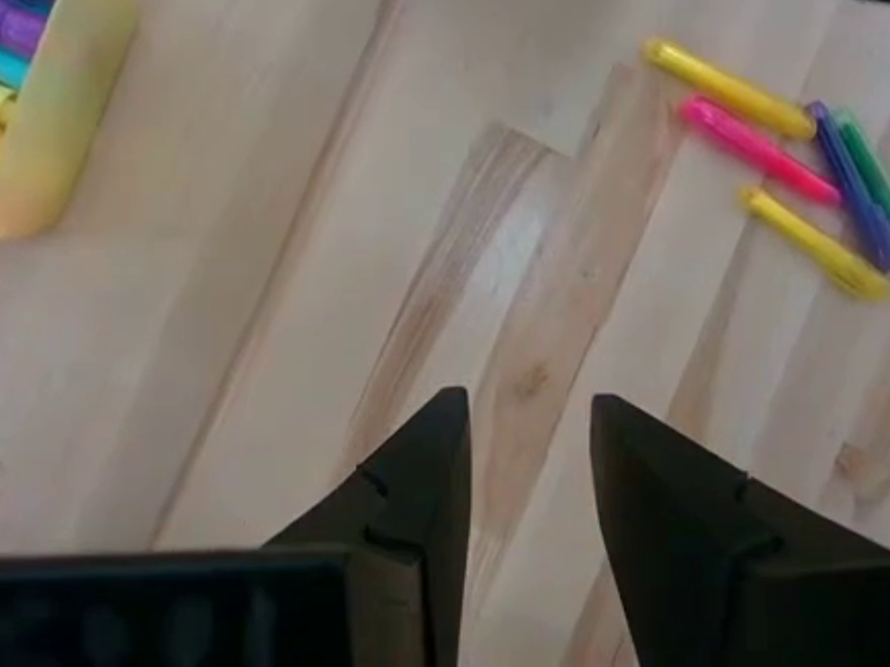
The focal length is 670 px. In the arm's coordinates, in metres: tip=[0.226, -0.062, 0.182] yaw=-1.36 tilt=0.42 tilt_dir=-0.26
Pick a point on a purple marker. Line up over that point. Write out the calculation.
Purple marker: pixel (874, 230)
Spot straight below the gripper: (421, 357)
Offset right in the picture ≈ 0.209 m
Offset up in the picture ≈ 0.058 m
Picture right, in the arm's axes = (cos(yaw), sin(yaw)) = (cos(-1.36), sin(-1.36)) = (0.209, -0.978)
Picture up, in the arm's axes = (-sin(yaw), cos(yaw)) = (0.978, 0.209)
Move = offset right × picture right + offset up × picture up = 0.209 × (0.209, -0.978) + 0.058 × (0.978, 0.209) = (0.100, -0.192) m
Goal = tip + move = (0.226, -0.062) + (0.100, -0.192) = (0.326, -0.254) m
Length of the move = √(0.100² + (-0.192)²) = 0.216 m
Lined up before moving (within 0.02 m)? 0.216 ≥ 0.02, so no
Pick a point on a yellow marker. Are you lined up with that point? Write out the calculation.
Yellow marker: pixel (739, 95)
Spot straight below the gripper: (421, 357)
Offset right in the picture ≈ 0.141 m
Offset up in the picture ≈ 0.117 m
Picture right, in the arm's axes = (cos(yaw), sin(yaw)) = (cos(-1.36), sin(-1.36)) = (0.209, -0.978)
Picture up, in the arm's axes = (-sin(yaw), cos(yaw)) = (0.978, 0.209)
Move = offset right × picture right + offset up × picture up = 0.141 × (0.209, -0.978) + 0.117 × (0.978, 0.209) = (0.144, -0.113) m
Goal = tip + move = (0.226, -0.062) + (0.144, -0.113) = (0.370, -0.175) m
Length of the move = √(0.144² + (-0.113)²) = 0.183 m
Lined up (within 0.02 m)? 0.183 ≥ 0.02, so no
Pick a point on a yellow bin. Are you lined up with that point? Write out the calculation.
Yellow bin: pixel (93, 15)
Spot straight below the gripper: (421, 357)
Offset right in the picture ≈ -0.118 m
Offset up in the picture ≈ 0.121 m
Picture right, in the arm's axes = (cos(yaw), sin(yaw)) = (cos(-1.36), sin(-1.36)) = (0.209, -0.978)
Picture up, in the arm's axes = (-sin(yaw), cos(yaw)) = (0.978, 0.209)
Move = offset right × picture right + offset up × picture up = -0.118 × (0.209, -0.978) + 0.121 × (0.978, 0.209) = (0.094, 0.141) m
Goal = tip + move = (0.226, -0.062) + (0.094, 0.141) = (0.320, 0.079) m
Length of the move = √(0.094² + 0.141²) = 0.169 m
Lined up (within 0.02 m)? 0.169 ≥ 0.02, so no
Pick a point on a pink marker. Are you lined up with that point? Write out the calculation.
Pink marker: pixel (702, 113)
Spot straight below the gripper: (421, 357)
Offset right in the picture ≈ 0.124 m
Offset up in the picture ≈ 0.108 m
Picture right, in the arm's axes = (cos(yaw), sin(yaw)) = (cos(-1.36), sin(-1.36)) = (0.209, -0.978)
Picture up, in the arm's axes = (-sin(yaw), cos(yaw)) = (0.978, 0.209)
Move = offset right × picture right + offset up × picture up = 0.124 × (0.209, -0.978) + 0.108 × (0.978, 0.209) = (0.132, -0.099) m
Goal = tip + move = (0.226, -0.062) + (0.132, -0.099) = (0.358, -0.161) m
Length of the move = √(0.132² + (-0.099)²) = 0.165 m
Lined up (within 0.02 m)? 0.165 ≥ 0.02, so no
